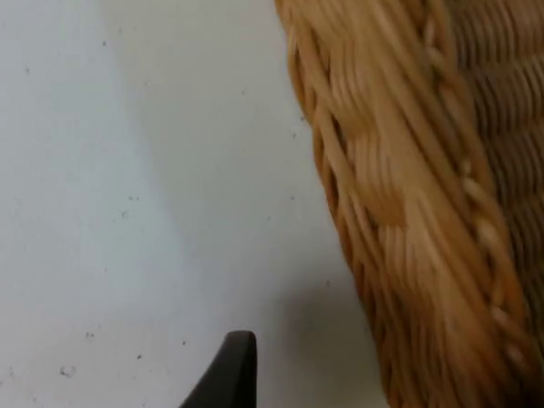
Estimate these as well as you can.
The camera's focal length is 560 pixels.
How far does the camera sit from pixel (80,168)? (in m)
about 0.129 m

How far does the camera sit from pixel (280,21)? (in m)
about 0.152 m

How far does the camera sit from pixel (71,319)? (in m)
about 0.125 m

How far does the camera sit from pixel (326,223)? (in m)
about 0.155 m

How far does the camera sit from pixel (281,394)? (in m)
about 0.145 m

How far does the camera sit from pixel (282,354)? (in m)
about 0.146 m

